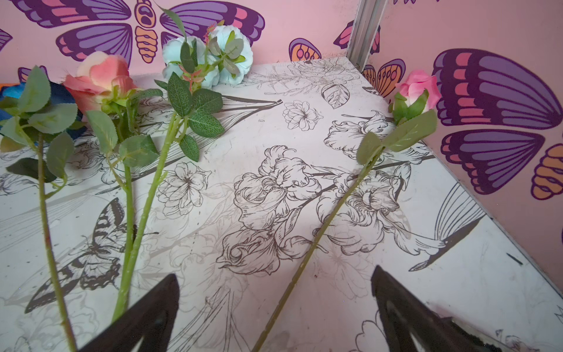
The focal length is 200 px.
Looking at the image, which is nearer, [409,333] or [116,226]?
[409,333]

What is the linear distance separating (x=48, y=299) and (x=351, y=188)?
0.869 ft

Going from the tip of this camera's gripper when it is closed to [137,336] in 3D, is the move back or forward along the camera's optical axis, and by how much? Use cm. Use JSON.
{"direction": "back", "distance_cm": 2.7}

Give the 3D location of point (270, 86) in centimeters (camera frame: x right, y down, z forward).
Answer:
(-1.0, -13.1, 32.8)

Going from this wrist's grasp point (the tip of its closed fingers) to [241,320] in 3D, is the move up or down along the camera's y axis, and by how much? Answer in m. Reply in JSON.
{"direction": "down", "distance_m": 0.050}

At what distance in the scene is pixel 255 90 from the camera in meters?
0.321

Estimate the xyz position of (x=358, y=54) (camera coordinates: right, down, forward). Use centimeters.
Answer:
(17.3, -23.3, 42.0)

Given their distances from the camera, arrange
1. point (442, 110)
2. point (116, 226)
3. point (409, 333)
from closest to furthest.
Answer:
point (409, 333) < point (116, 226) < point (442, 110)

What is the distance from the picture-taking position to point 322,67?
37.0cm

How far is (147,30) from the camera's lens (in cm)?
33.6

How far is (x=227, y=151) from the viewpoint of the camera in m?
0.240

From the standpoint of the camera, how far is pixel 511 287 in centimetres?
15.6

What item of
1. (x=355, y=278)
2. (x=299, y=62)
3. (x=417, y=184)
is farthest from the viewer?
(x=299, y=62)

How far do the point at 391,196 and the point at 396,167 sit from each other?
0.142 feet

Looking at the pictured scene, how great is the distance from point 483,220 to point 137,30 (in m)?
0.528

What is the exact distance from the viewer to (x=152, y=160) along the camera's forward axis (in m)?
0.229

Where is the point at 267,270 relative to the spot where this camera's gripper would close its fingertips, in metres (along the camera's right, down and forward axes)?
(-0.006, 0.025, 0.067)

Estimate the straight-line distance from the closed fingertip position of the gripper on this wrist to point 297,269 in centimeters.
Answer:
7.5

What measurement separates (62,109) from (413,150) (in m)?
0.402

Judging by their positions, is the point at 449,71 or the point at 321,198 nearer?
the point at 321,198

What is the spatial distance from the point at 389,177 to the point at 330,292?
0.445 feet

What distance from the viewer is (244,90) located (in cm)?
32.1

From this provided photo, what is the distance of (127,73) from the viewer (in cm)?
27.4

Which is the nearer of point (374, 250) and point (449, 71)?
point (374, 250)

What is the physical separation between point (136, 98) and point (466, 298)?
37.3 centimetres

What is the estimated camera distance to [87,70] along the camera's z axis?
0.821ft

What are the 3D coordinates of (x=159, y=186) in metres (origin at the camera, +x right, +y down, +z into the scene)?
(-0.124, 0.015, 0.209)
